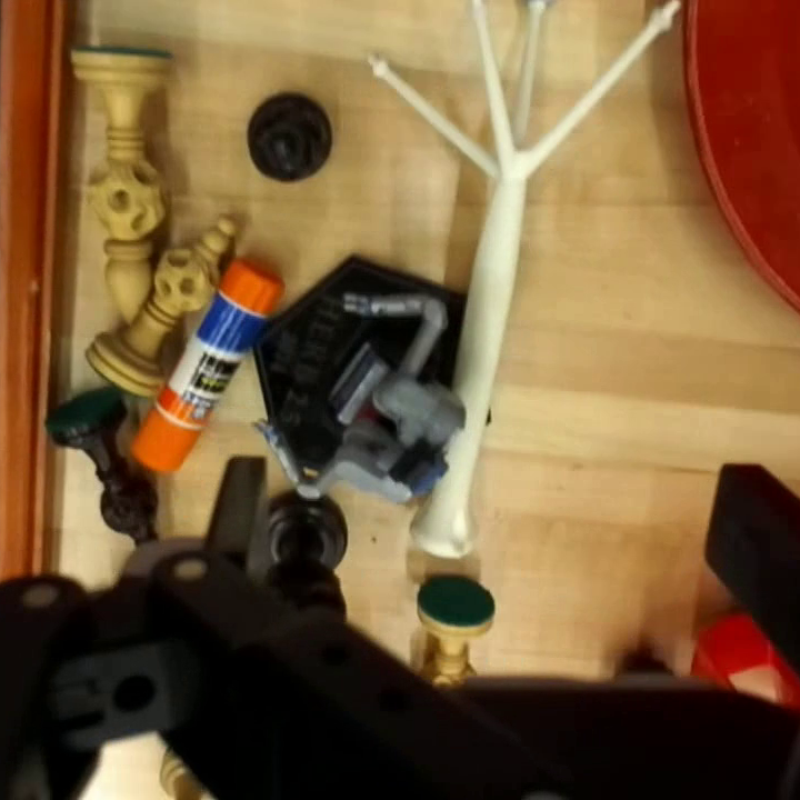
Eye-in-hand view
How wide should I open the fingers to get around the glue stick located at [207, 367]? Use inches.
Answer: 0.7 in.
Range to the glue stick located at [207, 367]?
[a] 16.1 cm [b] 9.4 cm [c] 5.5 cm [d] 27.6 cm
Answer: [d]
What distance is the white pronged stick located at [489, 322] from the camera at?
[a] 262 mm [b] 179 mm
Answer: [a]
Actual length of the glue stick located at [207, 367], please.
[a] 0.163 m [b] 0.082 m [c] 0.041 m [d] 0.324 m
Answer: [b]
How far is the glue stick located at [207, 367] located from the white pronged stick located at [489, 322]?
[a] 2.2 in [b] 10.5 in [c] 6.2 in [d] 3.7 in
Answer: [d]
